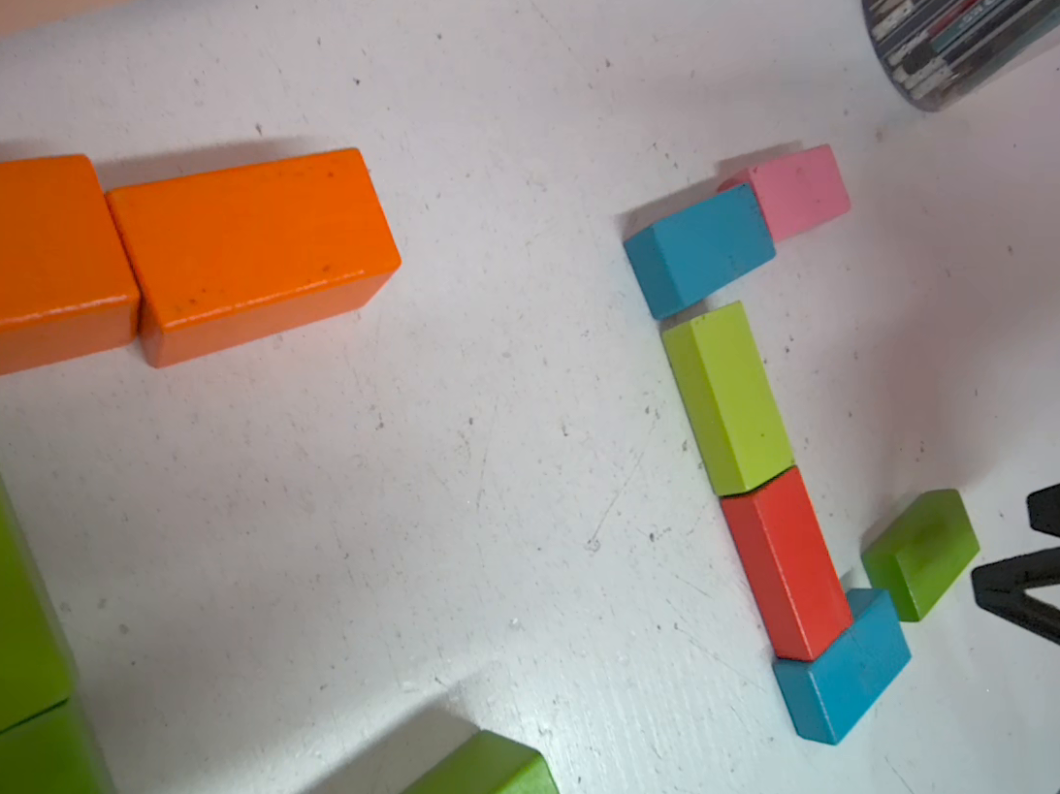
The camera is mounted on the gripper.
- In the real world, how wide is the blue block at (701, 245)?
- 28 mm
